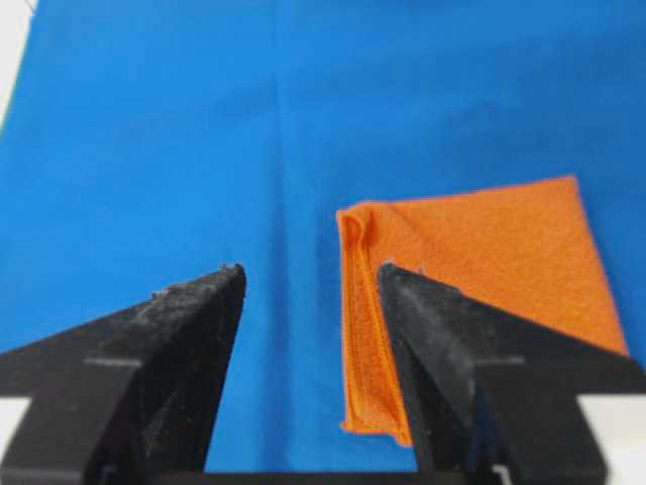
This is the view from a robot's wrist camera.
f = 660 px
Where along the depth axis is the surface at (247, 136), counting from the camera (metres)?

It's 0.49 metres away.

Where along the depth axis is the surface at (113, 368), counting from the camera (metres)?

It's 0.09 metres away.

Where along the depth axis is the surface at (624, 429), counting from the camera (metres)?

It's 0.08 metres away.

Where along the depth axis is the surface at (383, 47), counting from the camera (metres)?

It's 0.51 metres away.

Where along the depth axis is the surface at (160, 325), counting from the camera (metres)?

It's 0.10 metres away.

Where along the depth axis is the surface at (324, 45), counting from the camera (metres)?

It's 0.52 metres away.

